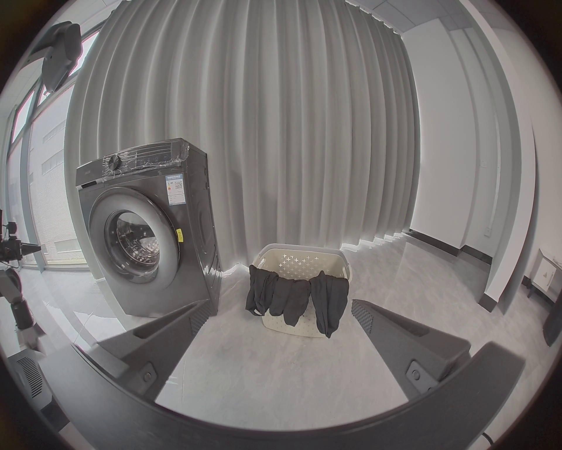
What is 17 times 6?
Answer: 17 times 6 is 102.
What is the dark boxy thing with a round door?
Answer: It is a front-loading washing machine.
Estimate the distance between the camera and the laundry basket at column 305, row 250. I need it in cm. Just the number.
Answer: 73.1
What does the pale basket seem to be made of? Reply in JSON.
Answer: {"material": "plastic"}
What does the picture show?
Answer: A fisheye view of a room with a dark front-loading washing machine, a basket with dark clothes draped over its rim, and a long grey curtain behind them.
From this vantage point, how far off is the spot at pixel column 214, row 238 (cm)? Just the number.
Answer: 92.9
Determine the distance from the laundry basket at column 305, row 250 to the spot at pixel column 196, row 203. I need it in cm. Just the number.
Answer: 54.3
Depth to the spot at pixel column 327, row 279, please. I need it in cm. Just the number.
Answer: 47.1
